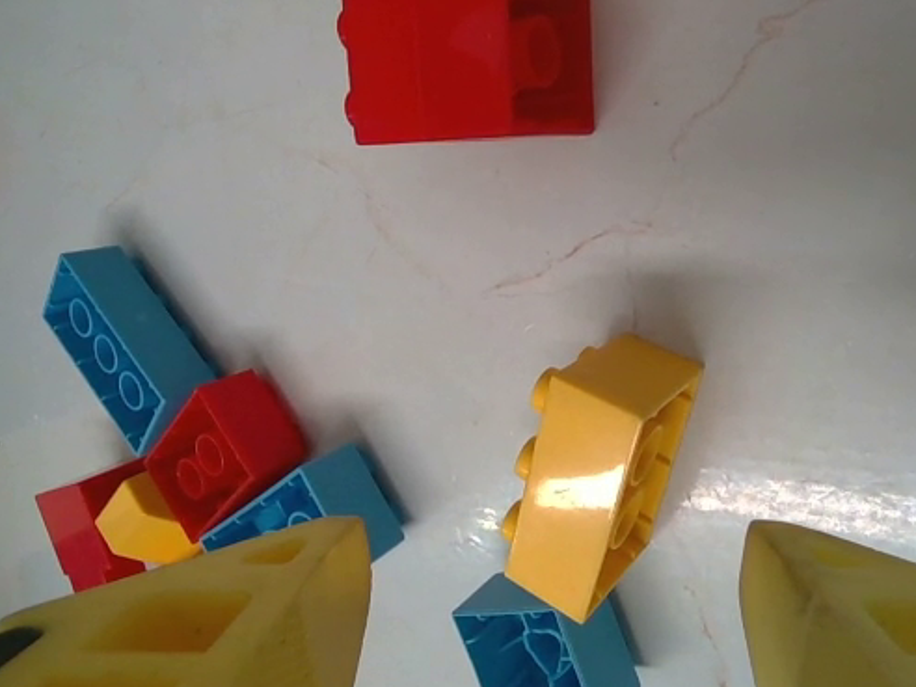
Aligning the TCP with the red lego located at 468,47 requires a shift to the left.
Judging by the wrist camera, the tool tip reaches alignment with the blue brick located at 555,674 by moving down.
The forward distance from the fingertips along the gripper's axis to the blue brick located at 555,674 is 4cm.
